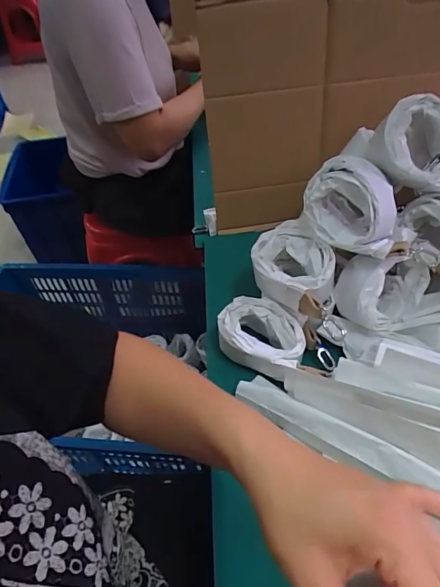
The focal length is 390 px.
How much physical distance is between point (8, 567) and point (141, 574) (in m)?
0.288

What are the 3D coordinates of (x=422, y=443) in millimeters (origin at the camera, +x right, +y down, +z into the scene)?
(186, 138, 361)

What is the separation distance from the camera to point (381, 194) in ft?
1.412

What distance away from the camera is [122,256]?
1164mm

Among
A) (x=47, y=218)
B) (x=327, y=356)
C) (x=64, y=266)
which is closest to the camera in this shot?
(x=327, y=356)

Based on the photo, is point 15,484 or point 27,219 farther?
point 27,219

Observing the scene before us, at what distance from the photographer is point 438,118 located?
1.486ft

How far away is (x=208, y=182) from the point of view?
2.801ft

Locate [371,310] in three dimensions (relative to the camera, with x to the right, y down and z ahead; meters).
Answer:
(0.172, 0.019, 0.447)

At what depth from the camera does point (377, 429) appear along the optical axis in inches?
15.03

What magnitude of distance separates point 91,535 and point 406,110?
0.507 metres

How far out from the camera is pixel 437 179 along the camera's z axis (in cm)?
46.2

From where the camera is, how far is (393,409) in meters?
0.370

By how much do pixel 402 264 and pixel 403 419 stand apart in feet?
0.644

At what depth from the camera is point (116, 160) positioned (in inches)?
34.65

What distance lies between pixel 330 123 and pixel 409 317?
1.238ft

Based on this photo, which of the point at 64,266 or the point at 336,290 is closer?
the point at 336,290

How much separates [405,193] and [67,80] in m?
0.701

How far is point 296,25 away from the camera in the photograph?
0.641 metres

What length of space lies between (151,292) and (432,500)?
97.7 cm

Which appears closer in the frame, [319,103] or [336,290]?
[336,290]

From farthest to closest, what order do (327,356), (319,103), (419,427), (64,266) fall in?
(64,266)
(319,103)
(327,356)
(419,427)

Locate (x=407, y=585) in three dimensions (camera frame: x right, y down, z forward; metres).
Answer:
(0.085, 0.133, 0.179)
